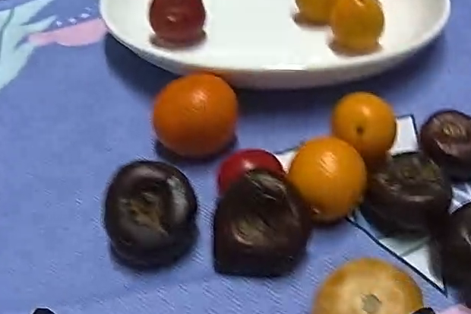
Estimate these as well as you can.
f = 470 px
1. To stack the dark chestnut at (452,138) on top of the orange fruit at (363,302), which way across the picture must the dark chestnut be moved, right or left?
left
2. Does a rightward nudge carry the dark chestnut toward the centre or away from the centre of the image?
away from the centre
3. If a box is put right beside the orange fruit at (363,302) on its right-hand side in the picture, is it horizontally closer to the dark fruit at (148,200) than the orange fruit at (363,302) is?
no
